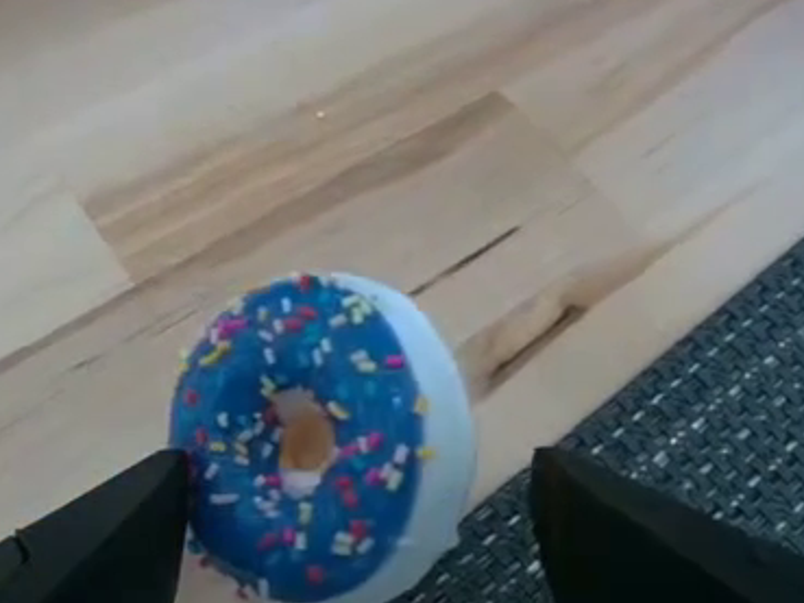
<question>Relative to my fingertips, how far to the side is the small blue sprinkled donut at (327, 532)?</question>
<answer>0.6 cm left</answer>
